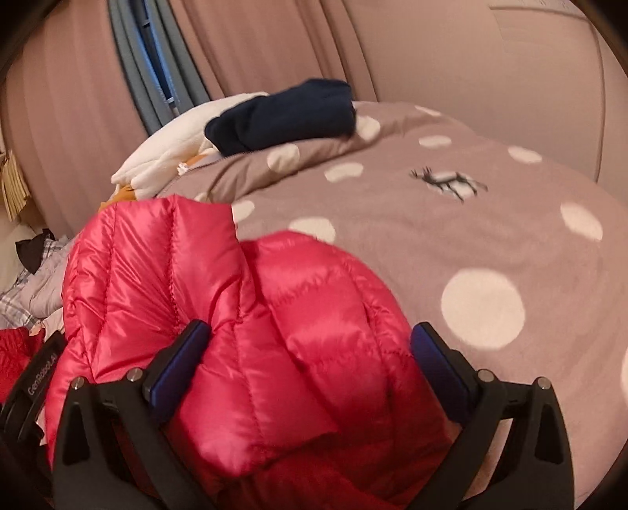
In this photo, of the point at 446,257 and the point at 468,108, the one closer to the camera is the point at 446,257.
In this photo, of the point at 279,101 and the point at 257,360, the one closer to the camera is the point at 257,360.
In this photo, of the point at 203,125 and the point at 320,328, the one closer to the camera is the point at 320,328.
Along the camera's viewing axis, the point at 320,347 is 10.3cm out.
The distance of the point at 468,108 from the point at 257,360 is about 109.2cm.
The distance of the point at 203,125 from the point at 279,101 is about 24.7cm.
